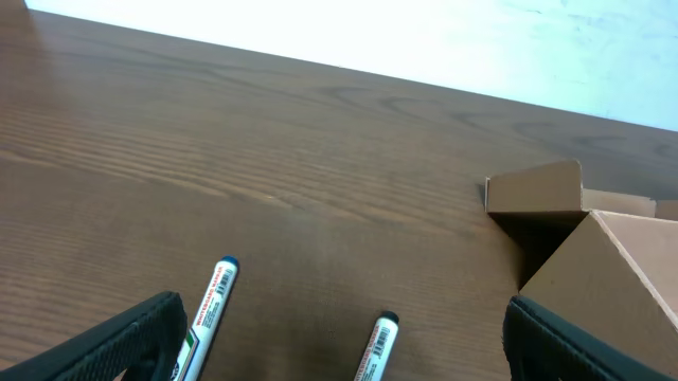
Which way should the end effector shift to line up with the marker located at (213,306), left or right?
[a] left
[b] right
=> a
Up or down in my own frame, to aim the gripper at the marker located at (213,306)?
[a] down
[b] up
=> a
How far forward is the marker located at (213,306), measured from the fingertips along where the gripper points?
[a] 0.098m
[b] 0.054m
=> a
